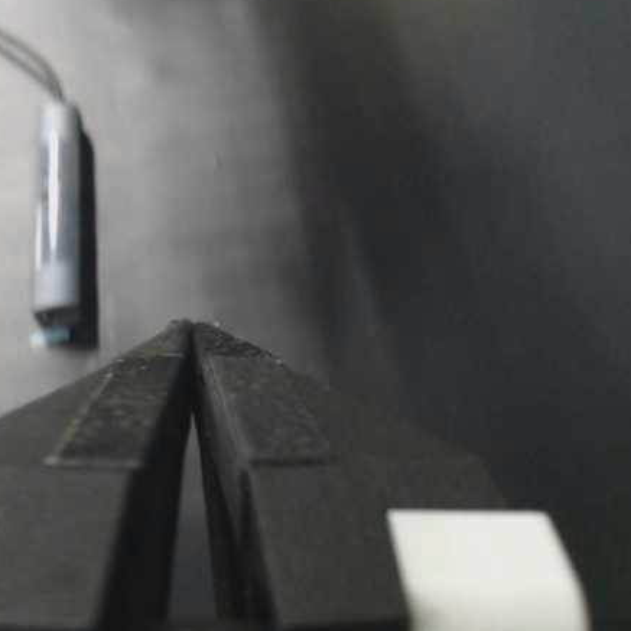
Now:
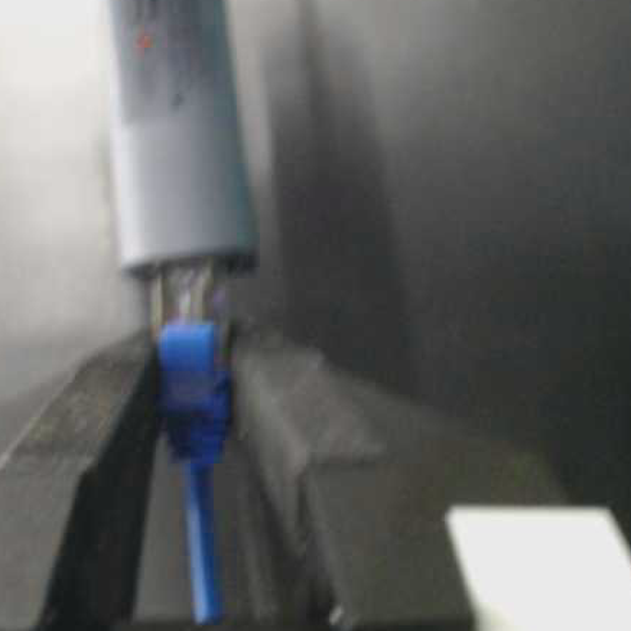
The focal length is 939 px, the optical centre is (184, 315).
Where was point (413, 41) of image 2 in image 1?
[169, 175]
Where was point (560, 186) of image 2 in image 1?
[237, 235]
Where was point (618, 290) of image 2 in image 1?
[262, 278]
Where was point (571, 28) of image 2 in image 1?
[244, 168]
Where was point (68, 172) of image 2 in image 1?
out of view
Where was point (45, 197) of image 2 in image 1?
out of view
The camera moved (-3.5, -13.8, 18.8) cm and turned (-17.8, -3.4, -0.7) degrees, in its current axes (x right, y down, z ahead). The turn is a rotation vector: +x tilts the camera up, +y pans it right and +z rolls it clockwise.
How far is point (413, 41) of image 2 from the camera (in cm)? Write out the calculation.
Same point in image 1: (169, 175)
Lens distortion: small
Without the rotation = (169, 175) rotated by (17.8, 3.4, 0.7) degrees = (230, -149)
Shift in y = -149 − 41 = -190 px
Pixels from centre = -149 − 315 = -464 px
Depth = (focal length × move down − pixels from centre × move ahead) / shift = (939 × (-13.8) − (-464) × 18.8) / (-190) = (-12958.2 − (-8723.2)) / (-190) = -4235 / (-190) = 22.3 cm
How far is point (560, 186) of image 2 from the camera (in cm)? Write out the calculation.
Same point in image 1: (237, 235)
Lens distortion: small
Without the rotation = (237, 235) rotated by (17.8, 3.4, 0.7) degrees = (303, -78)
Shift in y = -78 − 186 = -264 px
Pixels from centre = -78 − 315 = -393 px
Depth = (focal length × move down − pixels from centre × move ahead) / shift = (939 × (-13.8) − (-393) × 18.8) / (-264) = (-12958.2 − (-7388.4)) / (-264) = -5569.8 / (-264) = 21.1 cm
